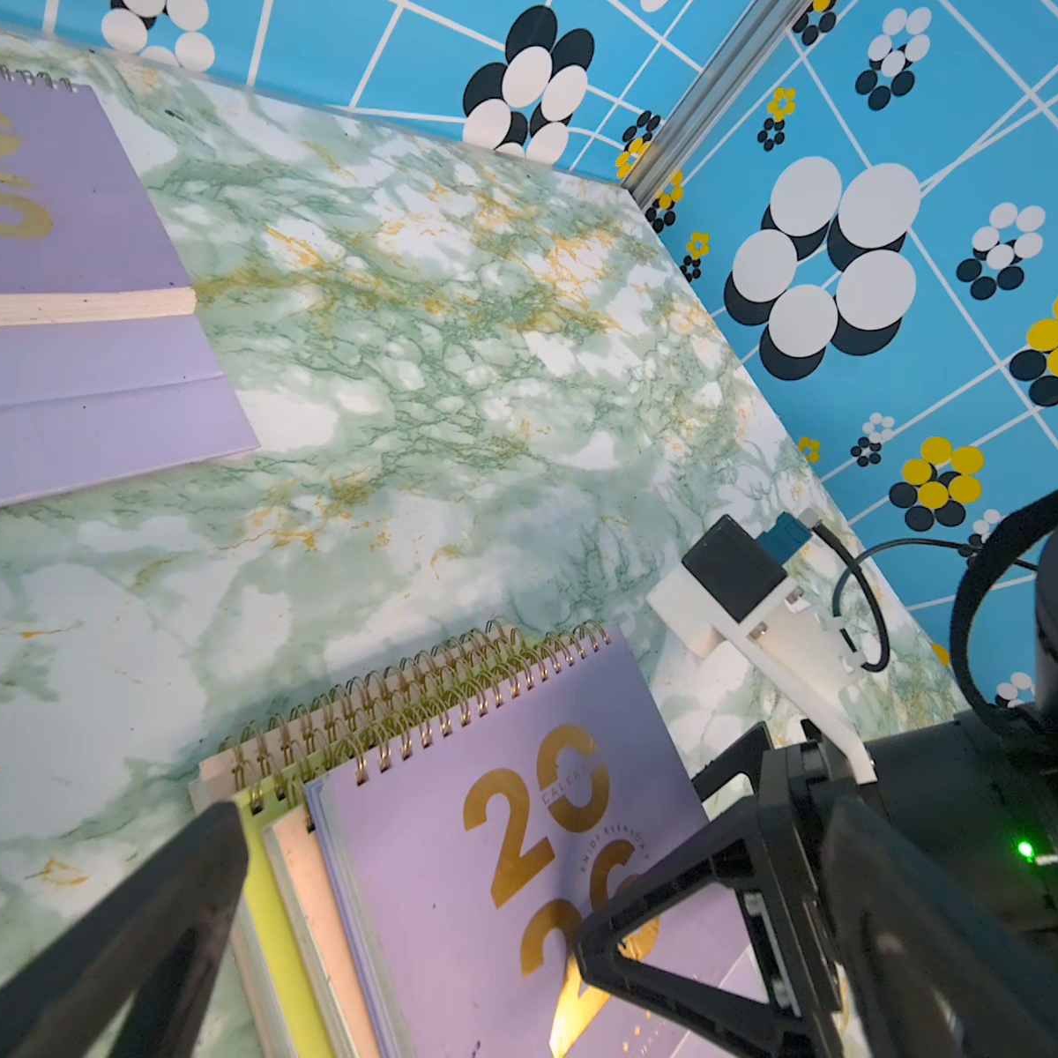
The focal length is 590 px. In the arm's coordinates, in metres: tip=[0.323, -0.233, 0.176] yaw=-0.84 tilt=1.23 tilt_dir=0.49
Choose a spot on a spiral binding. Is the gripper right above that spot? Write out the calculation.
Spiral binding: pixel (40, 78)
Where the gripper would land: (304, 912)
Error right in the image ≈ -0.202 m
Error up in the image ≈ 0.320 m
Image right, in the arm's axes = (cos(yaw), sin(yaw)) = (cos(-0.84), sin(-0.84)) = (0.667, -0.745)
Image up, in the arm's axes = (-sin(yaw), cos(yaw)) = (0.745, 0.667)
Move = error right · image right + error up · image up = -0.202 · (0.667, -0.745) + 0.320 · (0.745, 0.667) = (0.104, 0.364) m
Target = tip + move = (0.323, -0.233) + (0.104, 0.364) = (0.427, 0.131) m
Length of the move = √(0.104² + 0.364²) = 0.379 m
Lined up (within 0.02 m)? 0.379 ≥ 0.02, so no
